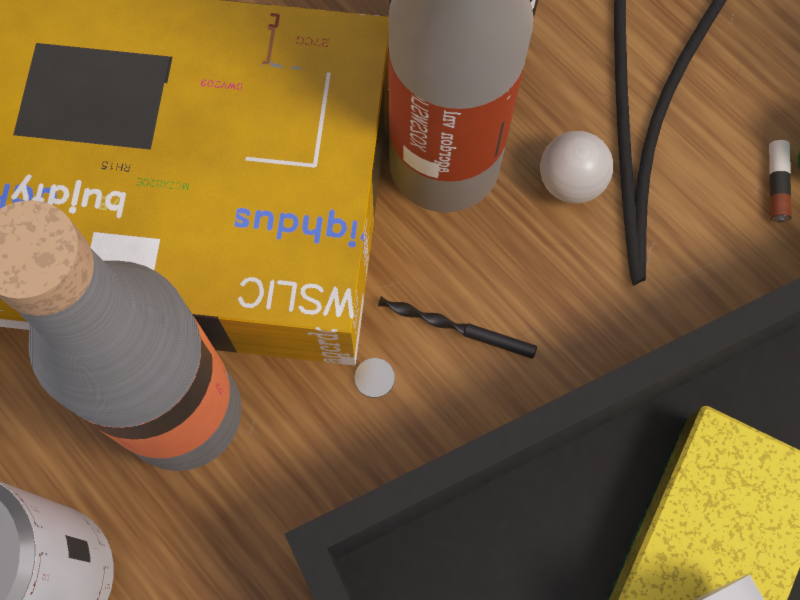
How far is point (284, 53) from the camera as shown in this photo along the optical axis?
1.668 ft

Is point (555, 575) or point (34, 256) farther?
point (555, 575)

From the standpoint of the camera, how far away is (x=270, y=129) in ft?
1.626

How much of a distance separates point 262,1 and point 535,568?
344 mm

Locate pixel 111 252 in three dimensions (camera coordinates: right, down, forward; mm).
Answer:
(-133, -22, 476)

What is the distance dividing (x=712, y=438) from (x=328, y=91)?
24.6 cm

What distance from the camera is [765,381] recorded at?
52.0cm

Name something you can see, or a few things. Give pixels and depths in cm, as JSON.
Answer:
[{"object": "coin", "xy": [374, 377], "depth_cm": 52.0}, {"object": "ball", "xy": [576, 167], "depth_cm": 51.9}]

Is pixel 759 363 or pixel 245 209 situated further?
pixel 759 363

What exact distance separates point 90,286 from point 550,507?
0.271 m

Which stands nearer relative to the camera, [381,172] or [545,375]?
[545,375]

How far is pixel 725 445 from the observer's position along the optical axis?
478 mm

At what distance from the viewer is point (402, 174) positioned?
53.0cm

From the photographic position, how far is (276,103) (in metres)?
0.500

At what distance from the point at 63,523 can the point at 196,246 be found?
135 millimetres

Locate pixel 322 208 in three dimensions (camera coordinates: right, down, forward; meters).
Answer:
(-0.036, -0.043, 0.483)

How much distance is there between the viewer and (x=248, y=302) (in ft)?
1.539

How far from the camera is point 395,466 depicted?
1.669ft
